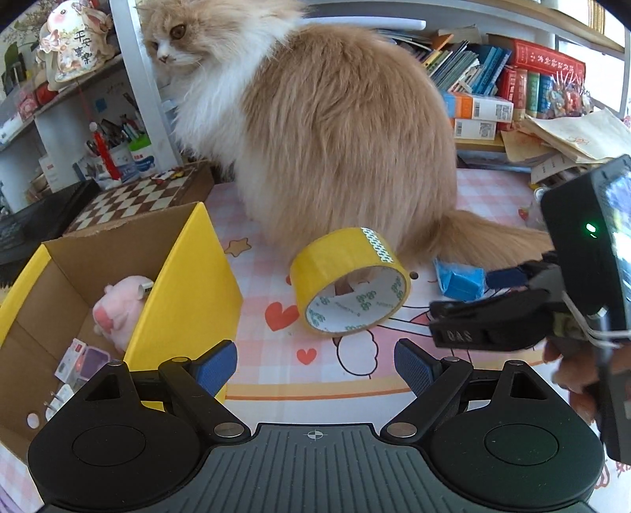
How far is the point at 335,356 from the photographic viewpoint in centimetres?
23.4

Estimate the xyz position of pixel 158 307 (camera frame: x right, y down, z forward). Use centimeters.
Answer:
(-8.8, 2.0, 14.6)

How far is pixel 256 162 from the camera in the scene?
25.0 centimetres

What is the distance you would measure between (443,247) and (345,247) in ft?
0.425

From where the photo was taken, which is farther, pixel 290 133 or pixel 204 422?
pixel 290 133

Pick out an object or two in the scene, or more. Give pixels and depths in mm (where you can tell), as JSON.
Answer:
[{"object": "yellow tape roll", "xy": [349, 282]}, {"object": "small blue packet", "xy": [459, 278], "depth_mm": 245}, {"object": "chessboard", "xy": [138, 197], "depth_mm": 411}, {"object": "yellow cardboard box", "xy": [189, 284], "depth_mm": 185}, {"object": "fluffy cat", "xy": [335, 130], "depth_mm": 216}, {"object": "pink plush toy", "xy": [118, 306], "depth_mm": 199}]

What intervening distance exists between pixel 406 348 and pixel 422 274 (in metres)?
0.179

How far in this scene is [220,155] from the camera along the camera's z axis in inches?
11.04

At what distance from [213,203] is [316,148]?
0.887 feet

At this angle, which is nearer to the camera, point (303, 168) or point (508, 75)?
point (303, 168)

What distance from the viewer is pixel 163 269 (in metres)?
0.156

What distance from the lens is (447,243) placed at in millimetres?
281

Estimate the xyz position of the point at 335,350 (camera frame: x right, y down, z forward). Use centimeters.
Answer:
(1.5, 6.5, 23.8)

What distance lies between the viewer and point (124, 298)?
204 mm

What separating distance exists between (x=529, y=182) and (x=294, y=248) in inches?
16.63

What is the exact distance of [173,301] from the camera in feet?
0.533

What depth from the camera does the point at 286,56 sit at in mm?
202
